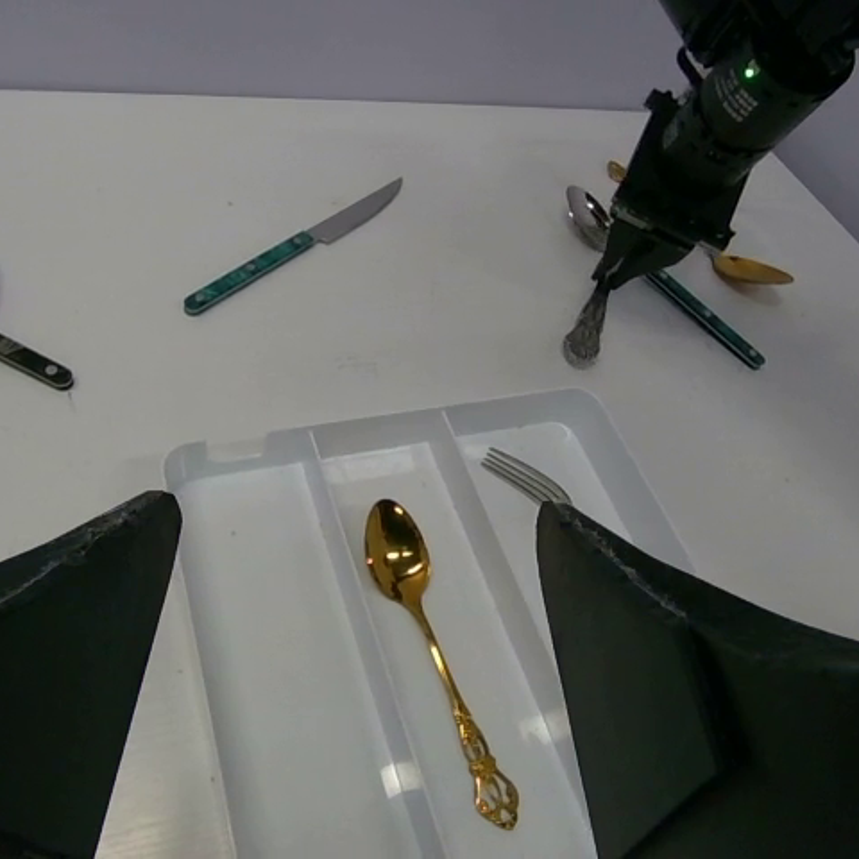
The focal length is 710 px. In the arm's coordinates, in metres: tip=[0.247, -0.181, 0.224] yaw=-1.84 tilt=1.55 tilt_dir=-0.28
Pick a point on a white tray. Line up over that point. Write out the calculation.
White tray: at (335, 734)
Going straight down, the gripper lands at: (254, 757)
Offset right in the picture ≈ 0.035 m
Offset up in the picture ≈ 0.012 m
Picture right, in the arm's axes = (cos(yaw), sin(yaw)) = (cos(-1.84), sin(-1.84)) = (-0.266, -0.964)
Picture up, in the arm's axes = (-sin(yaw), cos(yaw)) = (0.964, -0.266)
Move = offset right × picture right + offset up × picture up = 0.035 × (-0.266, -0.964) + 0.012 × (0.964, -0.266) = (0.002, -0.037) m
Target = tip + move = (0.247, -0.181) + (0.002, -0.037) = (0.249, -0.218) m
Distance to move = √(0.002² + (-0.037)²) = 0.037 m
Lined up before moving (within 0.02 m)? 0.037 ≥ 0.02, so no
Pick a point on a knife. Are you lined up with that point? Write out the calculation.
Knife: at (367, 206)
Going straight down, the gripper lands at: (254, 757)
Offset right in the picture ≈ 0.040 m
Offset up in the picture ≈ 0.405 m
Picture right, in the arm's axes = (cos(yaw), sin(yaw)) = (cos(-1.84), sin(-1.84)) = (-0.266, -0.964)
Picture up, in the arm's axes = (-sin(yaw), cos(yaw)) = (0.964, -0.266)
Move = offset right × picture right + offset up × picture up = 0.040 × (-0.266, -0.964) + 0.405 × (0.964, -0.266) = (0.380, -0.146) m
Target = tip + move = (0.247, -0.181) + (0.380, -0.146) = (0.627, -0.327) m
Distance to move = √(0.380² + (-0.146)²) = 0.407 m
Lined up (within 0.02 m)? 0.407 ≥ 0.02, so no
